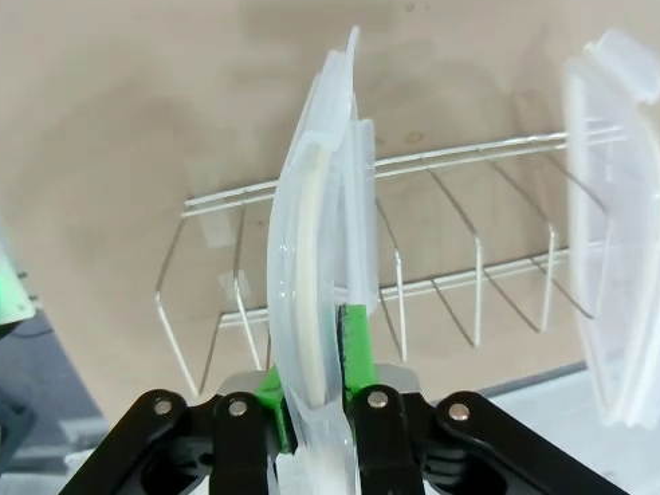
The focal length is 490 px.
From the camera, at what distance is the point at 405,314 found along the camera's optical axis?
0.35 metres

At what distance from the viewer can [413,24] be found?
25.5 centimetres

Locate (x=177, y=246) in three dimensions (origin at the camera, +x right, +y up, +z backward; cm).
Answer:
(-9.9, 0.1, -30.8)

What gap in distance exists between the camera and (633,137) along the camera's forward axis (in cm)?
15.3

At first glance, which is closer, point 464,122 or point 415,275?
point 464,122

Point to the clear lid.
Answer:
[315,240]

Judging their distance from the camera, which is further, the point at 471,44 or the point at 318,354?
the point at 471,44

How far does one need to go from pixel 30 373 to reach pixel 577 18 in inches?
69.97

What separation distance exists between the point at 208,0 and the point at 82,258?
7.42 inches

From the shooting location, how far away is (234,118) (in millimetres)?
273

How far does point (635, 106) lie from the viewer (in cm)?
15.4

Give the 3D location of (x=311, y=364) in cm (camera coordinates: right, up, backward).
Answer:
(-0.5, -2.9, -11.9)

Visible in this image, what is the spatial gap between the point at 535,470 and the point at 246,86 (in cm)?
24.3

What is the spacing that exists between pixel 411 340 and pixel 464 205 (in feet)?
0.36

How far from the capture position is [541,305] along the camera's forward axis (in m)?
0.35

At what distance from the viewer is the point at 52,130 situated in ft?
0.87

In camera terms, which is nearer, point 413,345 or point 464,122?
point 464,122

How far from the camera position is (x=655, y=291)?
0.16 metres
